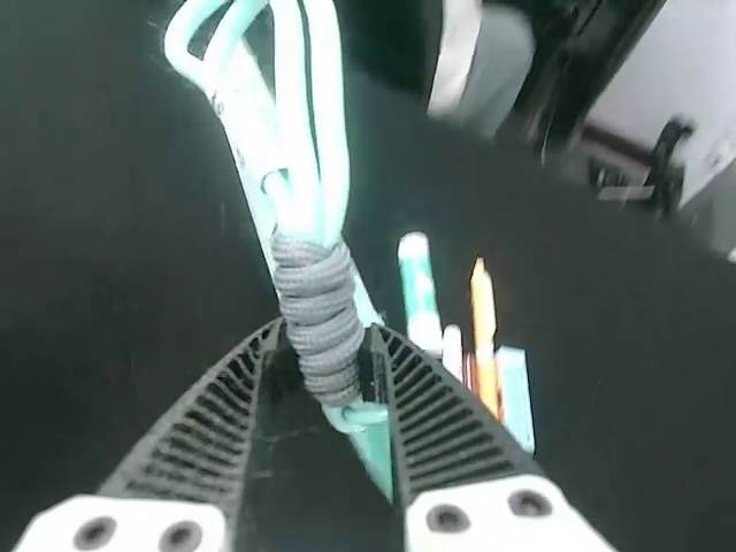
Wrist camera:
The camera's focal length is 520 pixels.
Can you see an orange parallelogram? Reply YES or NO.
NO

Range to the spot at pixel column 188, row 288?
0.324 m

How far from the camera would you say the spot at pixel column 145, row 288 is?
0.318 m

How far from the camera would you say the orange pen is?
0.349 m

